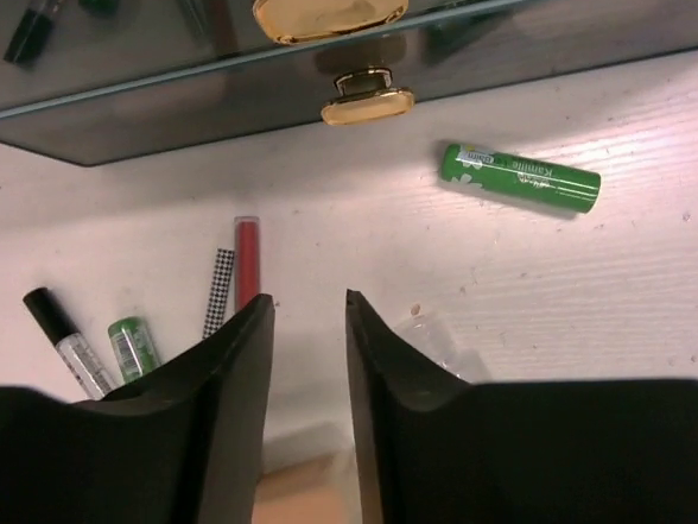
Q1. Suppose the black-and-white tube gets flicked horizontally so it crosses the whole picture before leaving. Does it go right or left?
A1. right

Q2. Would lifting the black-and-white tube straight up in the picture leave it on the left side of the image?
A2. yes

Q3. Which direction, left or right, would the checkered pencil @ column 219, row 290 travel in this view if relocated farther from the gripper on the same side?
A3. left

